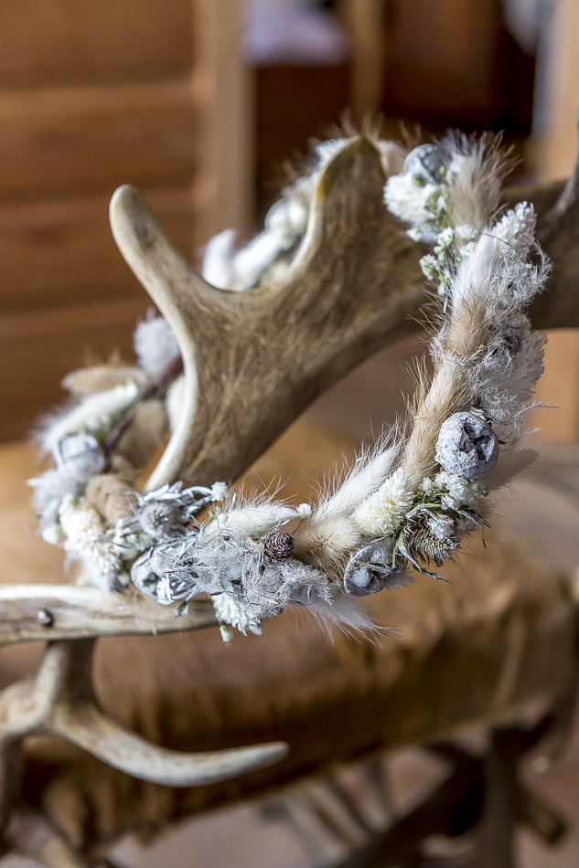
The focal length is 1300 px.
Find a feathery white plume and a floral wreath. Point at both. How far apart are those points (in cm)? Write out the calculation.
Feathery white plume: pixel (89, 415), depth ≈ 54.2 cm
Floral wreath: pixel (380, 485), depth ≈ 43.7 cm
Difference in the image plane ≈ 11.7 cm
Depth difference = 54.2 − 43.7 = 10.5 cm
Straight-line distance = √(difference in the image plane² + depth difference²) = √(11.7² + 10.5²) = 15.7 cm
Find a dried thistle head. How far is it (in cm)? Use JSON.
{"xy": [431, 535], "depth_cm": 43.8}
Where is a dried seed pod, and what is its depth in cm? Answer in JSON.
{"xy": [466, 445], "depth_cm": 42.6}
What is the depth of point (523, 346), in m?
0.44
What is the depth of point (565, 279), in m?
0.53
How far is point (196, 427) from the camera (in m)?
0.49
